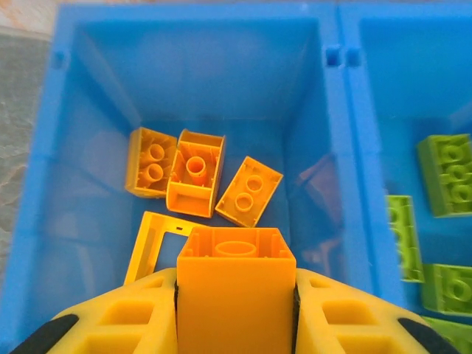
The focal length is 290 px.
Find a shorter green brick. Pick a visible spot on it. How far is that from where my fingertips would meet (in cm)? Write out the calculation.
Where the fingertips would meet: pixel (236, 285), depth ≈ 9.4 cm
Shorter green brick: pixel (400, 204), depth ≈ 22.3 cm
Forward = object depth - fingertip depth = 22.3 - 9.4 = 12.9 cm
Right of the fingertips ≈ 12.9 cm
Down from the fingertips ≈ -1.4 cm
Total distance = √(forward² + right² + down²) = √(12.9² + 12.9² + (-1.4)²) = 18.3 cm
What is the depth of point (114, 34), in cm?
16.2
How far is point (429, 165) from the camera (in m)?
0.233
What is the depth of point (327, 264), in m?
0.141
